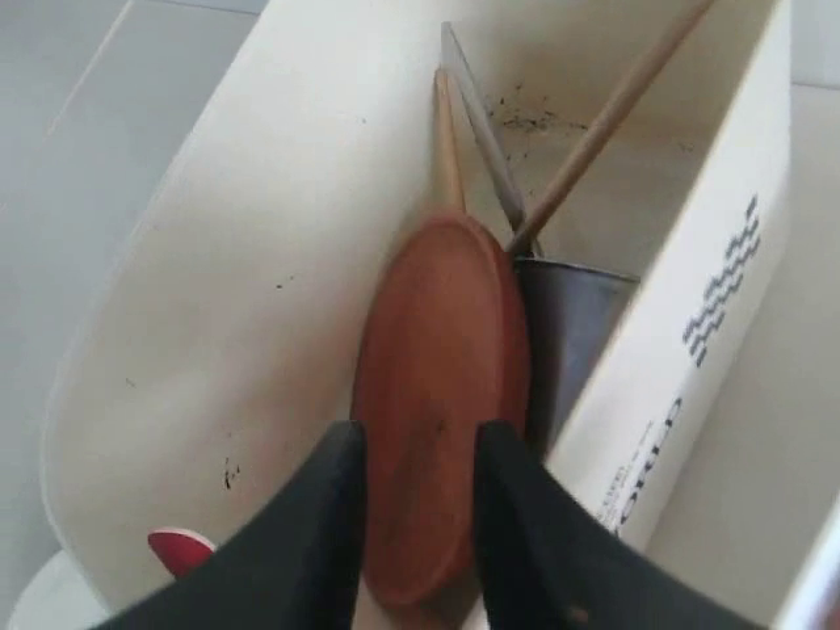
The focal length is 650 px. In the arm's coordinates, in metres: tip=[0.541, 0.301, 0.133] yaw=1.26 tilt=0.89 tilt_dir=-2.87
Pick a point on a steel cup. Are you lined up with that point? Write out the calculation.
Steel cup: at (578, 330)
Spot straight below the gripper: (648, 503)
Offset right in the image: about 0.002 m
Offset up in the image: about 0.050 m
Image right, in the arm's axes = (cos(yaw), sin(yaw)) = (cos(1.26), sin(1.26)) = (0.306, 0.952)
Image up, in the arm's axes = (-sin(yaw), cos(yaw)) = (-0.952, 0.306)
Move = offset right * image right + offset up * image up = 0.002 * (0.306, 0.952) + 0.050 * (-0.952, 0.306) = (-0.047, 0.017) m
Goal = tip + move = (0.541, 0.301) + (-0.047, 0.017) = (0.494, 0.318) m
Length of the move = sqrt((-0.047)^2 + 0.017^2) = 0.050 m
Lined up (within 0.02 m)? 0.050 >= 0.02, so no
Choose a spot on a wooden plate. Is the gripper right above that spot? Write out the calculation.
Wooden plate: at (440, 395)
Spot straight below the gripper: (648, 503)
Offset right in the image: about -0.052 m
Offset up in the image: about 0.035 m
Image right, in the arm's axes = (cos(yaw), sin(yaw)) = (cos(1.26), sin(1.26)) = (0.306, 0.952)
Image up, in the arm's axes = (-sin(yaw), cos(yaw)) = (-0.952, 0.306)
Move = offset right * image right + offset up * image up = -0.052 * (0.306, 0.952) + 0.035 * (-0.952, 0.306) = (-0.049, -0.039) m
Goal = tip + move = (0.541, 0.301) + (-0.049, -0.039) = (0.492, 0.262) m
Length of the move = sqrt((-0.049)^2 + (-0.039)^2) = 0.063 m
Lined up (within 0.02 m)? 0.063 >= 0.02, so no
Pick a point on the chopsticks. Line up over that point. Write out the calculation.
Chopsticks: at (610, 118)
Spot straight below the gripper: (648, 503)
Offset right in the image: about 0.005 m, after correcting for the viewing angle (in raw pixels, the point is left of the landing spot)
Offset up in the image: about 0.160 m
Image right, in the arm's axes = (cos(yaw), sin(yaw)) = (cos(1.26), sin(1.26)) = (0.306, 0.952)
Image up, in the arm's axes = (-sin(yaw), cos(yaw)) = (-0.952, 0.306)
Move = offset right * image right + offset up * image up = 0.005 * (0.306, 0.952) + 0.160 * (-0.952, 0.306) = (-0.151, 0.054) m
Goal = tip + move = (0.541, 0.301) + (-0.151, 0.054) = (0.390, 0.355) m
Length of the move = sqrt((-0.151)^2 + 0.054^2) = 0.160 m
Lined up before moving (within 0.02 m)? 0.160 >= 0.02, so no
